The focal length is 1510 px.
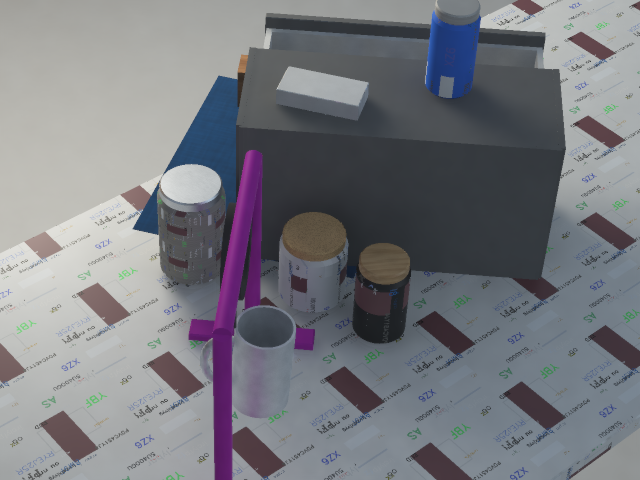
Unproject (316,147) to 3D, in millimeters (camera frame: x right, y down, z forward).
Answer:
(-4, -117, 1907)

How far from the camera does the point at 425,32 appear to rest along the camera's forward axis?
2090 mm

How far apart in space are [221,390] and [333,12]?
8.240ft

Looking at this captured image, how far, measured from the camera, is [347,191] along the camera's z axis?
1953mm

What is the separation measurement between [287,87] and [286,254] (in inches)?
8.37

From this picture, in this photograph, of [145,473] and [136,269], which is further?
[136,269]

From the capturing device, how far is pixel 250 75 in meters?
1.972

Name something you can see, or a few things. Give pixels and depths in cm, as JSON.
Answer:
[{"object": "jar", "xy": [452, 47], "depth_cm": 189.0}]

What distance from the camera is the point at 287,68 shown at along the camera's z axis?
1.948 meters

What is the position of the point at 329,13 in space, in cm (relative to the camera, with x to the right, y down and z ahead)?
(2.5, -59.4, 395.5)

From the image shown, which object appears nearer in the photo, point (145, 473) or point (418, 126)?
point (145, 473)

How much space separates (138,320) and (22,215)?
145.2 centimetres

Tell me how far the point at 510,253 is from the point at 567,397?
0.224 meters

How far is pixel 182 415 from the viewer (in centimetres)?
183.8

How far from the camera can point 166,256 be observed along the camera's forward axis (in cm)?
197.9

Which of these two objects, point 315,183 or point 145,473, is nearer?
point 145,473

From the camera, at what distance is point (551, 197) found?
1936 mm

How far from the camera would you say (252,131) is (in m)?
1.896
